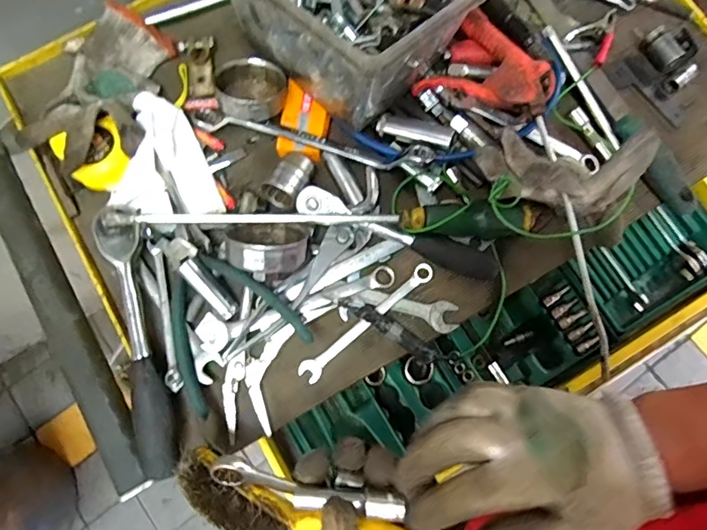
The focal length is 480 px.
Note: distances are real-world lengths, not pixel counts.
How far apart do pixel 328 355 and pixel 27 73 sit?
0.434 m

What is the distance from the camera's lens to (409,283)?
45.4cm

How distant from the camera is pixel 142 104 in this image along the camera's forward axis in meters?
0.474

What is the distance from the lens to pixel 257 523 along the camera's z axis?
0.340 m

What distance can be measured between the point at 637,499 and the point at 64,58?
63.1cm

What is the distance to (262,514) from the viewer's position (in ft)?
1.118

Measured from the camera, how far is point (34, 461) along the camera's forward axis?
127.6cm

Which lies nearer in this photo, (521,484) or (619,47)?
(521,484)

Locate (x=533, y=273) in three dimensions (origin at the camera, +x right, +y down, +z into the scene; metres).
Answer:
(0.174, 0.008, 0.465)

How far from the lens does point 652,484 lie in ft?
0.931

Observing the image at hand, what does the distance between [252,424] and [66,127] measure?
0.336 m

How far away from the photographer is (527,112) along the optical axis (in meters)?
0.445

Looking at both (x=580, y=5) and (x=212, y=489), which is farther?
(x=580, y=5)

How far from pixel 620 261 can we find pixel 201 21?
55.3 cm

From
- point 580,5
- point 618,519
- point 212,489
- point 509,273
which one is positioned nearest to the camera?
point 618,519

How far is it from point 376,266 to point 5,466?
1174 mm

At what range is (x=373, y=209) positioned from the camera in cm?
46.7

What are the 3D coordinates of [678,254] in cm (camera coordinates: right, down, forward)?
(39.0, -1.2, 57.7)

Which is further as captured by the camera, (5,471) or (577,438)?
(5,471)

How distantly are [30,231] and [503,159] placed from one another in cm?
52.3

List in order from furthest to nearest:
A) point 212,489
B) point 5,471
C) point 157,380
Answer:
point 5,471
point 157,380
point 212,489

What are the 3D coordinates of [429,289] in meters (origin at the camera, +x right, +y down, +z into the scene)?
(0.074, 0.024, 0.466)

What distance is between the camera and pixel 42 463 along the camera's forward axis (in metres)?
1.298
